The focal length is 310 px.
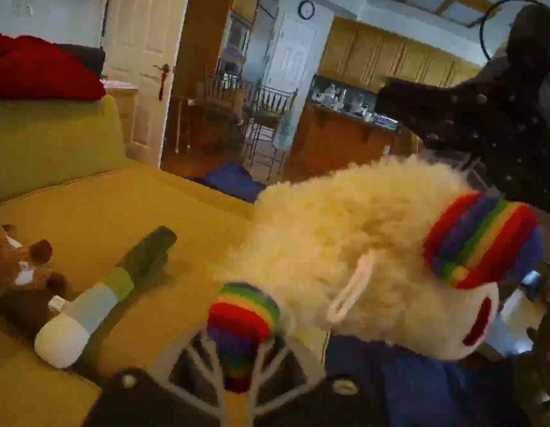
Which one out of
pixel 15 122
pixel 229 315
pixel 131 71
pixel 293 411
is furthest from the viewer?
pixel 131 71

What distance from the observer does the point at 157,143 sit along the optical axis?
2614 millimetres

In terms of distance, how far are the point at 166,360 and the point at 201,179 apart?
283.6 cm

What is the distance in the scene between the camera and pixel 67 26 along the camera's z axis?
6.570 feet

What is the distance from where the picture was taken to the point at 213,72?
3.433 metres

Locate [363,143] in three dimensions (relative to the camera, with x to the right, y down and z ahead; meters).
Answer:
(1.191, -0.932, 4.191)

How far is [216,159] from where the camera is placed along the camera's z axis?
366.5 cm

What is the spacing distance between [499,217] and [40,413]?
38.0cm

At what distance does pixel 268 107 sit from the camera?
349.6cm

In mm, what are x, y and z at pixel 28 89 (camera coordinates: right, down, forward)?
(-548, -292, 587)

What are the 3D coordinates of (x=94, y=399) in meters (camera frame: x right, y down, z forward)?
(-0.194, 0.202, 0.282)

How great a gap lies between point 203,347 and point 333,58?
562.7 centimetres

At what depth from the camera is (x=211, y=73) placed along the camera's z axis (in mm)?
3437

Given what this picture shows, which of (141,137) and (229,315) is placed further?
(141,137)

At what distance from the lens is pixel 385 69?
4.920 m

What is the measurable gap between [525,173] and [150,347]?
408mm

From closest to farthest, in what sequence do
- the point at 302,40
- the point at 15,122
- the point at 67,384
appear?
the point at 67,384
the point at 15,122
the point at 302,40

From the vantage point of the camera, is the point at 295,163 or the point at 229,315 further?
the point at 295,163

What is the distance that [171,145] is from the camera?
325.6cm

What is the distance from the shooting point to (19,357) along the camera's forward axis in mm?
278

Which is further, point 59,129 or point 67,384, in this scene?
point 59,129

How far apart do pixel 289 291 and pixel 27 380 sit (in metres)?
0.342

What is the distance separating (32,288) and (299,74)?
5.314 meters
